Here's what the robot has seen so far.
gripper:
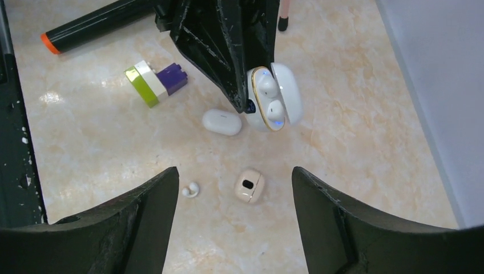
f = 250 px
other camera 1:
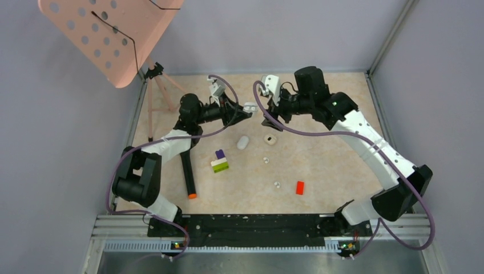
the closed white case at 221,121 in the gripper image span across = 1.5 inches
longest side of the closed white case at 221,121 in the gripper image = 2.7 inches
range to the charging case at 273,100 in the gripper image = 7.5 inches
